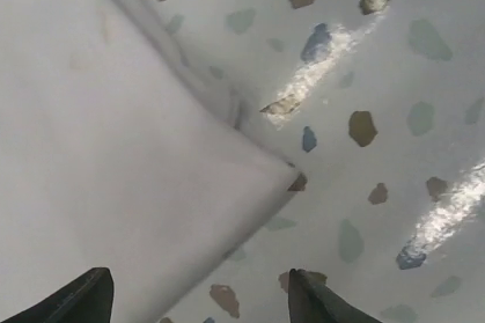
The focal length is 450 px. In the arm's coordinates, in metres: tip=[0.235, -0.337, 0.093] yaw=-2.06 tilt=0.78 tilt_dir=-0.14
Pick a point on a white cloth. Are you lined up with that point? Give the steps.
White cloth: at (45, 153)
Going straight down, the gripper lands at: (255, 235)
Error right in the picture ≈ -0.103 m
Error up in the picture ≈ 0.039 m
Picture right, in the arm's axes = (cos(yaw), sin(yaw)) = (cos(-2.06), sin(-2.06)) = (-0.470, -0.883)
Picture up, in the arm's axes = (-sin(yaw), cos(yaw)) = (0.883, -0.470)
Move = error right * picture right + error up * picture up = -0.103 * (-0.470, -0.883) + 0.039 * (0.883, -0.470) = (0.083, 0.073) m
New position = tip + move = (0.235, -0.337) + (0.083, 0.073) = (0.318, -0.264) m
Distance to move = sqrt(0.083^2 + 0.073^2) = 0.111 m
Lined up (within 0.02 m)? 0.111 >= 0.02, so no
